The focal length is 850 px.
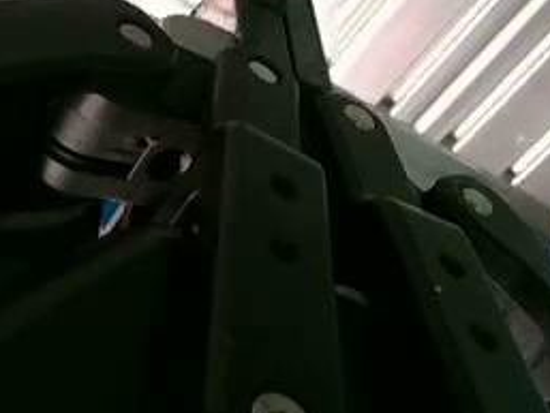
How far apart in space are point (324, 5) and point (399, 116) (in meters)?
0.07

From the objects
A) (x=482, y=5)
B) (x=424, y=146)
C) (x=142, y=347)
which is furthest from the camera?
(x=424, y=146)

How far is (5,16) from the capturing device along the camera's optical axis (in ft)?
0.33

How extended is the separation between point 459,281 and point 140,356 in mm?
40

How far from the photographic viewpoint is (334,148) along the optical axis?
0.12 metres

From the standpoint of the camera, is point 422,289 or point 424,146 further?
point 424,146

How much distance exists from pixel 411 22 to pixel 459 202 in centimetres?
27.2

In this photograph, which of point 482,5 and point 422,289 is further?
point 482,5

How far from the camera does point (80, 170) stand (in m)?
0.11

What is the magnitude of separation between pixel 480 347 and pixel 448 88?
0.33 meters

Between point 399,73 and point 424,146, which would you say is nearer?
point 399,73

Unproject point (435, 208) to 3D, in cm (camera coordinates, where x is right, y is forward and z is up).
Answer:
(2.3, 12.8, 0.0)

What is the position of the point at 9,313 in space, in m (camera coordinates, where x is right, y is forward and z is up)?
(-0.023, 0.074, -0.009)

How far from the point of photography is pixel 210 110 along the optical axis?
11.3cm

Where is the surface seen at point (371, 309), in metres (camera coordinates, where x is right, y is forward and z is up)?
(0.011, 0.102, -0.012)

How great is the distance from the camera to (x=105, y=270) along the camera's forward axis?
8.3 centimetres

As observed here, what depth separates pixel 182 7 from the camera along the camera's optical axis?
37.5 centimetres

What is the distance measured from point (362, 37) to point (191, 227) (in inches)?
12.11

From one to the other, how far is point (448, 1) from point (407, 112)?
62mm

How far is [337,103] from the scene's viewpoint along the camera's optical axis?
132 millimetres

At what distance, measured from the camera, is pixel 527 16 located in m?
0.38

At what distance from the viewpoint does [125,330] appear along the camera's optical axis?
0.08 metres

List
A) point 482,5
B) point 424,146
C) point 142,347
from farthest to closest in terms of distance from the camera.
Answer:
point 424,146, point 482,5, point 142,347
